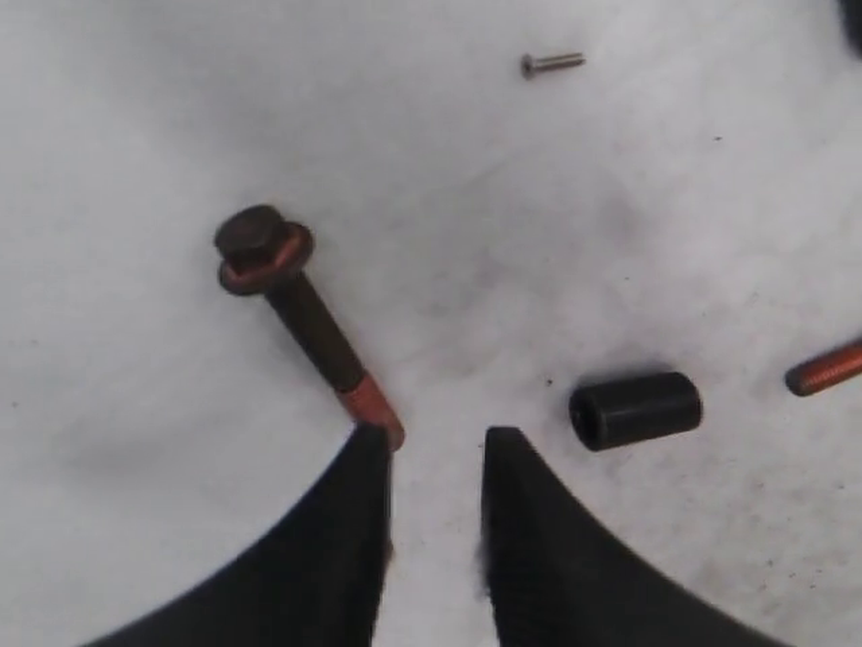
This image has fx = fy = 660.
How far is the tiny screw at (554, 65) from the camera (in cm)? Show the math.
Physical size ≈ 1.4 cm
Opposite edges: (521, 66), (579, 65)
Apparent size = √((579 − 521)² + (66 − 65)²) = 58 px
Distance = focal length × physical size / apparent size = 660 × 1.4 / 58 = 15.9 cm
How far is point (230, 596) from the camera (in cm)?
6.6
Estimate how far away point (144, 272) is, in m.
0.14
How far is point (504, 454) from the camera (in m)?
0.10
